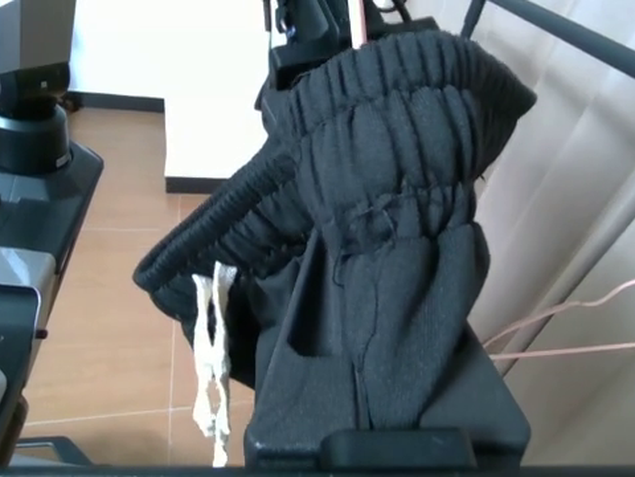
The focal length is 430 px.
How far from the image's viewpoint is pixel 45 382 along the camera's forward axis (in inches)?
48.93

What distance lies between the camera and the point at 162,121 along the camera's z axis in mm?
2537

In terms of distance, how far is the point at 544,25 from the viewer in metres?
0.554

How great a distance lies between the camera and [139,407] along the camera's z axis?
125.1 centimetres

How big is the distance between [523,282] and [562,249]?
0.462ft

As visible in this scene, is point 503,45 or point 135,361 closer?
point 503,45

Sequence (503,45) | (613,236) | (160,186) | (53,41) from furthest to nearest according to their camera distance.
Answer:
(160,186) > (503,45) > (613,236) > (53,41)

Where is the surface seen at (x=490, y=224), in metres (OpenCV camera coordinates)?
(0.446, -0.035, 1.086)

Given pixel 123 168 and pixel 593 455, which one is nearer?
pixel 593 455

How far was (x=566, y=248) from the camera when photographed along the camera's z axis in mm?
855

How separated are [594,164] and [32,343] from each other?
92.4 centimetres

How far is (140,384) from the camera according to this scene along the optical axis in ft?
4.277

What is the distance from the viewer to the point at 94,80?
2.367 m

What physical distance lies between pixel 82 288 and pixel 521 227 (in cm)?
144.0

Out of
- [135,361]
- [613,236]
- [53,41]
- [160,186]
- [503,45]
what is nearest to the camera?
[53,41]

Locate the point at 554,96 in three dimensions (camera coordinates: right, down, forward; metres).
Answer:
(0.506, -0.303, 0.887)

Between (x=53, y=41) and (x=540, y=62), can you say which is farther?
(x=540, y=62)

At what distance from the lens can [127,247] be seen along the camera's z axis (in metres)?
1.723

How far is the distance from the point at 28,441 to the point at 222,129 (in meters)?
1.509

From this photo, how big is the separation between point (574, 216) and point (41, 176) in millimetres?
913

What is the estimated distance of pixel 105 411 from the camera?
121.9 cm

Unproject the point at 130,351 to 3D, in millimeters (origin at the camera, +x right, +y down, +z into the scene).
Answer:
(-609, 369, 1380)

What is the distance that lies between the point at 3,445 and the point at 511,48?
1189 mm
